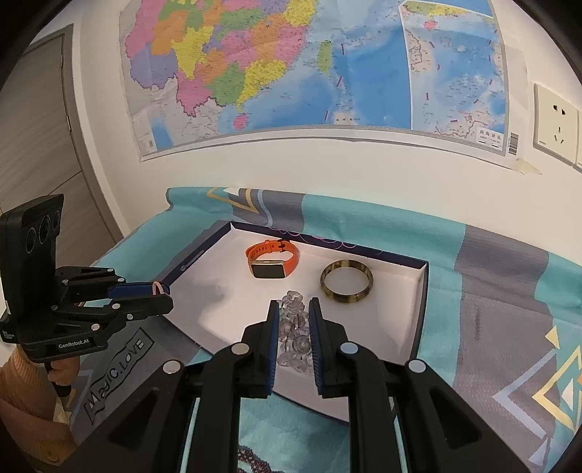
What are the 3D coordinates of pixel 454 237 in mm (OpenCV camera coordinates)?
(222, -19, 248)

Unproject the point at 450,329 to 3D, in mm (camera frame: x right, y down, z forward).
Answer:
(165, 81, 179)

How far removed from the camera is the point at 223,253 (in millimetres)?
337

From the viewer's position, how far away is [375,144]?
0.259 m

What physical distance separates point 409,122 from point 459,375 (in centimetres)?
28.6

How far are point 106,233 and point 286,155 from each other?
1393 millimetres

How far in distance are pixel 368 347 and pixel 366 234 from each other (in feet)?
0.594

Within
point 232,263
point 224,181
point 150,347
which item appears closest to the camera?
point 150,347

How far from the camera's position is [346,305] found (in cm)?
23.2

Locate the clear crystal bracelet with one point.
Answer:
(294,334)

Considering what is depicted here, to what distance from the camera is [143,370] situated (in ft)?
0.624

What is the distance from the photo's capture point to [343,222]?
0.333 metres

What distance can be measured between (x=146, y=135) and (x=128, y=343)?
599 mm

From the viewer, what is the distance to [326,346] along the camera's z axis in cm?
8.3

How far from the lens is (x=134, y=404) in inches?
1.72

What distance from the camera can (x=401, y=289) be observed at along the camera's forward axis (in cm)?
23.3

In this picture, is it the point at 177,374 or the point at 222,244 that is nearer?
the point at 177,374

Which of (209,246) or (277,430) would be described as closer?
(277,430)
